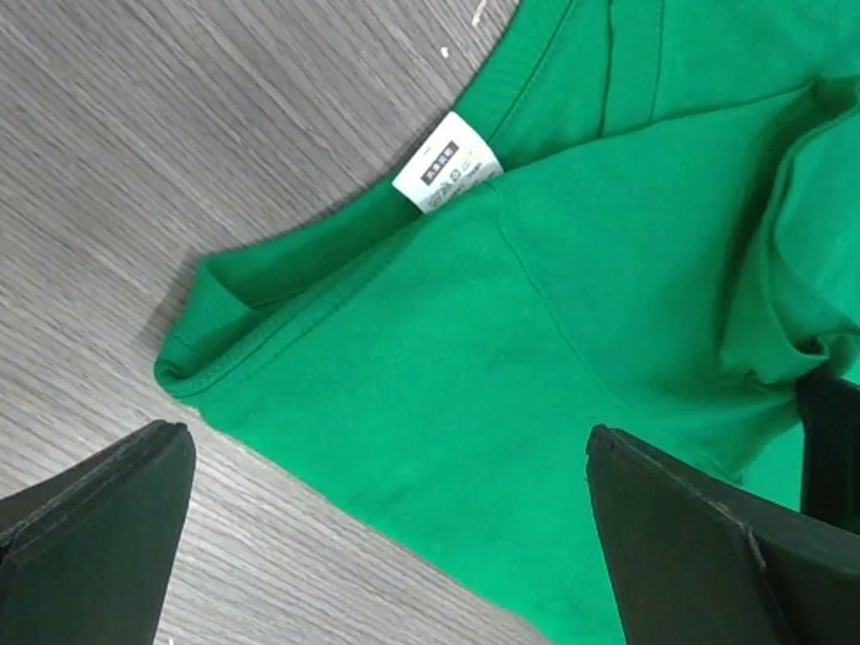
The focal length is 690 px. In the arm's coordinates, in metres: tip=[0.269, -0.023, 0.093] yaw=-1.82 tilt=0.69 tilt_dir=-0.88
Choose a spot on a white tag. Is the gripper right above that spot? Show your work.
White tag: at (455, 161)
Spot straight below the gripper: (287, 344)
Error right in the image: about 0.060 m
Error up in the image: about 0.052 m
Image right, in the arm's axes = (cos(yaw), sin(yaw)) = (cos(-1.82), sin(-1.82)) = (-0.247, -0.969)
Image up, in the arm's axes = (-sin(yaw), cos(yaw)) = (0.969, -0.247)
Move = error right * image right + error up * image up = 0.060 * (-0.247, -0.969) + 0.052 * (0.969, -0.247) = (0.036, -0.071) m
Goal = tip + move = (0.269, -0.023) + (0.036, -0.071) = (0.305, -0.094) m
Distance to move = sqrt(0.036^2 + (-0.071)^2) = 0.080 m
Lined up (within 0.02 m)? 0.080 >= 0.02, so no
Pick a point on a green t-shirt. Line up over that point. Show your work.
Green t-shirt: at (719, 114)
Spot straight below the gripper: (287, 344)
Error right in the image: about 0.171 m
Error up in the image: about 0.067 m
Image right, in the arm's axes = (cos(yaw), sin(yaw)) = (cos(-1.82), sin(-1.82)) = (-0.247, -0.969)
Image up, in the arm's axes = (-sin(yaw), cos(yaw)) = (0.969, -0.247)
Move = error right * image right + error up * image up = 0.171 * (-0.247, -0.969) + 0.067 * (0.969, -0.247) = (0.023, -0.182) m
Goal = tip + move = (0.269, -0.023) + (0.023, -0.182) = (0.292, -0.205) m
Distance to move = sqrt(0.023^2 + (-0.182)^2) = 0.183 m
Lined up before moving (within 0.02 m)? 0.183 >= 0.02, so no
